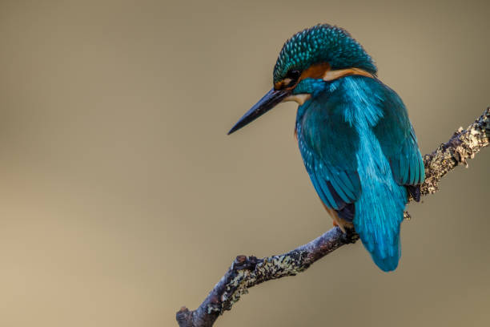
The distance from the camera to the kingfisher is 0.355 m.
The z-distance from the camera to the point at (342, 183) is 0.350 m.
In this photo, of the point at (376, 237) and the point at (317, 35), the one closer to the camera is the point at (376, 237).
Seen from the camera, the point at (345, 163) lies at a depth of 0.352 m.
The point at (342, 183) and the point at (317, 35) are 0.081 m apart.
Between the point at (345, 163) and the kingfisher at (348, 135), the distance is 0.014 m.
